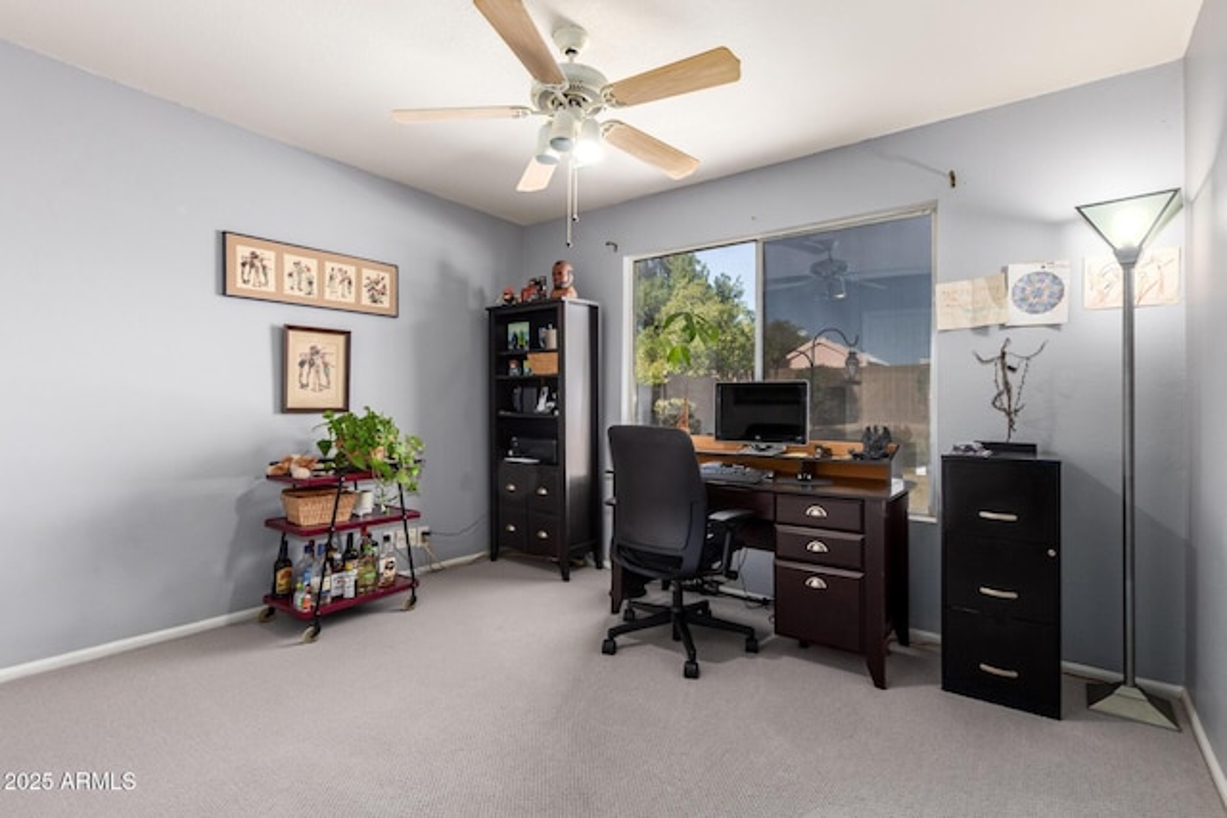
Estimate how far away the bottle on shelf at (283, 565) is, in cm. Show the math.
Edges: (285, 533), (282, 597)
Real span ≈ 34.5 cm
Span in pixels = √((285 − 282)² + (597 − 533)²) = 64 px
Focal length ≈ 590 px
Depth = focal length × real span ÷ span in pixels = 590 × 34.5 ÷ 64 = 318.0 cm
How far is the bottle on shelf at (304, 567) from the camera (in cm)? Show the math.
Edges: (309, 540), (301, 591)
Real span ≈ 27.3 cm
Span in pixels = √((309 − 301)² + (591 − 540)²) = 52 px
Depth = focal length × real span ÷ span in pixels = 590 × 27.3 ÷ 52 = 309.8 cm
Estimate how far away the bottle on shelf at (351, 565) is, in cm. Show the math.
Edges: (351, 531), (350, 598)
Real span ≈ 36.4 cm
Span in pixels = √((351 − 350)² + (598 − 531)²) = 67 px
Depth = focal length × real span ÷ span in pixels = 590 × 36.4 ÷ 67 = 320.5 cm
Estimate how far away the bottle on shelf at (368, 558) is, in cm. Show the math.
Edges: (369, 532), (365, 594)
Real span ≈ 34.6 cm
Span in pixels = √((369 − 365)² + (594 − 532)²) = 62 px
Depth = focal length × real span ÷ span in pixels = 590 × 34.6 ÷ 62 = 329.3 cm
